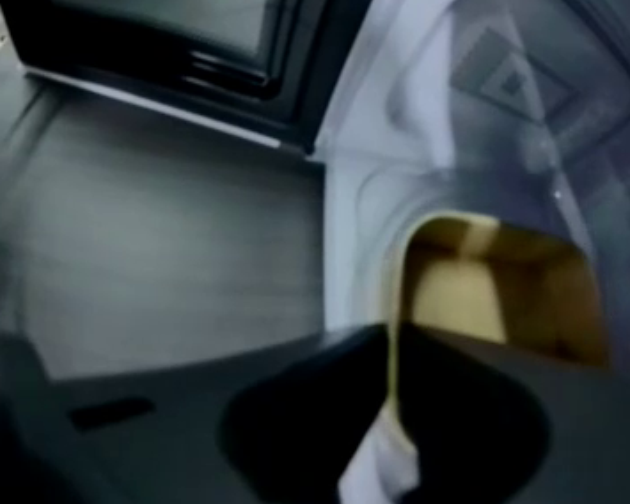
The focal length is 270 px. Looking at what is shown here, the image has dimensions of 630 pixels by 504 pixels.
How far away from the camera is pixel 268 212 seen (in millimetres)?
208

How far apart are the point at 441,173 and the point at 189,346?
0.227 metres

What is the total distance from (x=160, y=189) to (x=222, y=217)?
5.5 cm

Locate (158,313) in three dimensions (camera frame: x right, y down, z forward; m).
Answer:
(-0.100, 0.041, 0.172)

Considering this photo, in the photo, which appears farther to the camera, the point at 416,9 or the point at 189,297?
the point at 189,297

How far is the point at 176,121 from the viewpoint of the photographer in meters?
0.215

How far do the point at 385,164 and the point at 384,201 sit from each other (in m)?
0.033

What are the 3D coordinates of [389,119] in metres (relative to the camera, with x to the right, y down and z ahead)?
(0.052, -0.097, 0.175)

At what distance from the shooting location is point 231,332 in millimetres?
177

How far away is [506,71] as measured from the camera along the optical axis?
0.450 feet

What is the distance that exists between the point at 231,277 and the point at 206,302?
0.075 feet

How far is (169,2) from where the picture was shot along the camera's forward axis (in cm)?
12.9

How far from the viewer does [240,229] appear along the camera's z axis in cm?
20.0

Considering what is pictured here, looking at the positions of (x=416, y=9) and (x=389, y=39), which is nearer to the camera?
(x=416, y=9)

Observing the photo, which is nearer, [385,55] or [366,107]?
[385,55]

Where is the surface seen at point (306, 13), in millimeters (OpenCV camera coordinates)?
(-14, -135, 120)

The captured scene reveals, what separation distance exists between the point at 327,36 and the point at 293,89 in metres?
0.052

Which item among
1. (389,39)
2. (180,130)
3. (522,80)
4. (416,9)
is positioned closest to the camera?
(416,9)

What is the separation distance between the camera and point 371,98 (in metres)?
0.155

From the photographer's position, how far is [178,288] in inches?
7.07

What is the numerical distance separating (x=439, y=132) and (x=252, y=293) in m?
0.193

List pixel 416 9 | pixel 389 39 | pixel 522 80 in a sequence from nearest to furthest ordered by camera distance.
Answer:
1. pixel 416 9
2. pixel 389 39
3. pixel 522 80

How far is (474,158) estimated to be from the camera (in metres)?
0.210
